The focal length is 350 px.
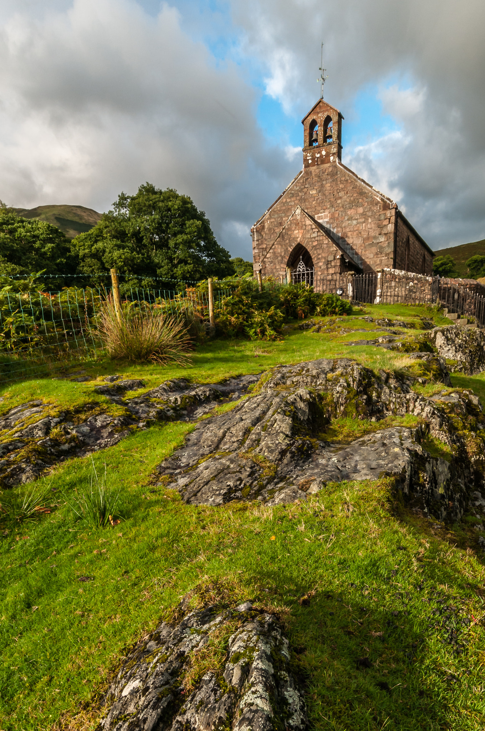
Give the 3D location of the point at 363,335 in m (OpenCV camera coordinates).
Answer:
(5.02, -1.25, 14.67)

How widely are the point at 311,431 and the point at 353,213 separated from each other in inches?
1065

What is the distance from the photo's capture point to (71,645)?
9.95ft

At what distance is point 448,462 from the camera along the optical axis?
17.0ft

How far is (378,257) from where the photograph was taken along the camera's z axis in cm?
2736

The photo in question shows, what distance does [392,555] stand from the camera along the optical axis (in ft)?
10.5

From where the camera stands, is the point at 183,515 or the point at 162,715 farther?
the point at 183,515

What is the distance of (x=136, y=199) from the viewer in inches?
1548

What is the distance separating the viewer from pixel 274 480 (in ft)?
15.9

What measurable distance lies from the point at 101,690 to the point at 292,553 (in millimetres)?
1778

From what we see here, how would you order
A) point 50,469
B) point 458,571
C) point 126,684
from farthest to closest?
point 50,469 > point 458,571 > point 126,684

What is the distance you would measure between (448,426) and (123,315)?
9602 millimetres

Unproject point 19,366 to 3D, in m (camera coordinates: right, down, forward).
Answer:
(-6.62, 0.02, 10.47)

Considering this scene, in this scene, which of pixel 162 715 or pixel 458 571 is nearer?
pixel 162 715

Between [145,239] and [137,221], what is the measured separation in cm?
216

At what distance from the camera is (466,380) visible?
459 inches

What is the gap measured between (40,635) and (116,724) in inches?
63.5

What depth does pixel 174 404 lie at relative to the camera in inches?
327

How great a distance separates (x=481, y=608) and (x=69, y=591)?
12.3 ft

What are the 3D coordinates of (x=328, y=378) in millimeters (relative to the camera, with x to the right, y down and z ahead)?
(1642, 249, 6754)

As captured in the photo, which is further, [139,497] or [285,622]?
[139,497]

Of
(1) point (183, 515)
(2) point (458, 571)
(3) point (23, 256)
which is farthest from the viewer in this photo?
(3) point (23, 256)

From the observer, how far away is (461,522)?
4.83 metres
